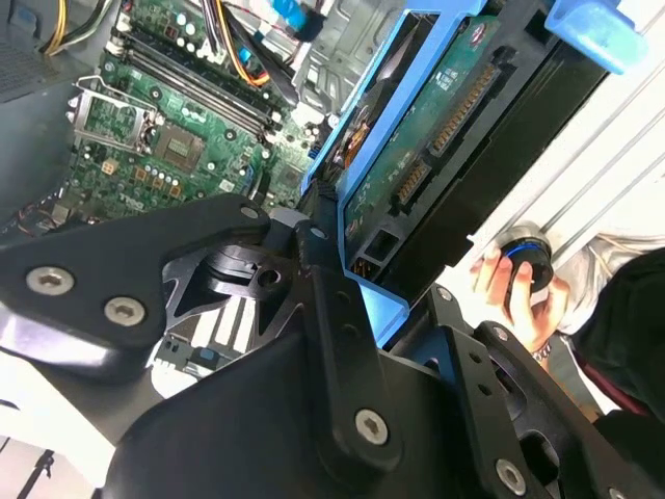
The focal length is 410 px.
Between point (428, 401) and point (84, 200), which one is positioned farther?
point (84, 200)

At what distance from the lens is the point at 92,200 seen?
17.17 inches

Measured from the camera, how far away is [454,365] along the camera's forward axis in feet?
0.29

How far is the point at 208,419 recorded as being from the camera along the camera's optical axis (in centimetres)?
6.0

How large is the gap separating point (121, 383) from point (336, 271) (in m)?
0.05

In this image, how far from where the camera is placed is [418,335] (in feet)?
0.39

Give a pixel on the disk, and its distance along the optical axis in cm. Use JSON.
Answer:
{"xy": [421, 146], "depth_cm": 11.4}

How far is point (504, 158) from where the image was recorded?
0.353 ft

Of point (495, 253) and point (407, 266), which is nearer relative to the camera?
point (407, 266)

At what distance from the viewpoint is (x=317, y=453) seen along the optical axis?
0.06 metres

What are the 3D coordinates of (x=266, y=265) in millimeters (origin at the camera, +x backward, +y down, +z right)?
(-115, 5, -18)

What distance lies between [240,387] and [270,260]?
45 mm

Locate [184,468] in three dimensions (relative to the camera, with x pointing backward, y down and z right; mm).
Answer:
(-53, 28, -19)

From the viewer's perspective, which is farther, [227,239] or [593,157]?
[593,157]

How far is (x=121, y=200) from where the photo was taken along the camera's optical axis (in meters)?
0.44

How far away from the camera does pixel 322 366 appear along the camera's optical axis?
0.231 ft

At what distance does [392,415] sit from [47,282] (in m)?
0.06

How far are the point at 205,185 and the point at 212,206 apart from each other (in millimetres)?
345
